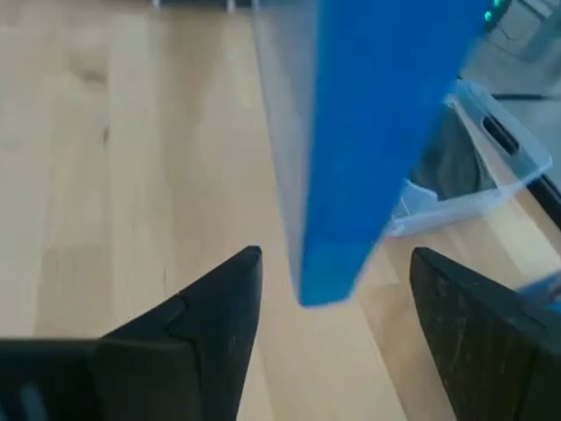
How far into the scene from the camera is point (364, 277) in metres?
0.330

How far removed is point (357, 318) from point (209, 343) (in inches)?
9.90

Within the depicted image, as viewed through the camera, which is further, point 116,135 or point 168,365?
point 116,135

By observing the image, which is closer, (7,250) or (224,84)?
(7,250)

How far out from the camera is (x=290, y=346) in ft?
0.908

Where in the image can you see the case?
(379, 117)

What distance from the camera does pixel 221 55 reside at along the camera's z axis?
1.613 ft

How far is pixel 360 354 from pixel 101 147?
0.289 meters

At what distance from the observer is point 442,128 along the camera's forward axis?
1.358 feet

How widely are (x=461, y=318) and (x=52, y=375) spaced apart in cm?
7.1

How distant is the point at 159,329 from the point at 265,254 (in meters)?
0.261

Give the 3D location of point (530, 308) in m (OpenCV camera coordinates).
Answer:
(0.046, 0.018, 0.067)

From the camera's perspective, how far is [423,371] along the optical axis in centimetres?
28.8

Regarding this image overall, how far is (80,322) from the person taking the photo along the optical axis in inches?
10.05

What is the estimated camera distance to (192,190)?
34.6 cm

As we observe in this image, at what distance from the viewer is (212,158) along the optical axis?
37.7cm

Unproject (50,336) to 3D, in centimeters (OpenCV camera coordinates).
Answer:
(-14.7, 8.0, 24.6)

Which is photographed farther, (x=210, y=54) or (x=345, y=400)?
(x=210, y=54)
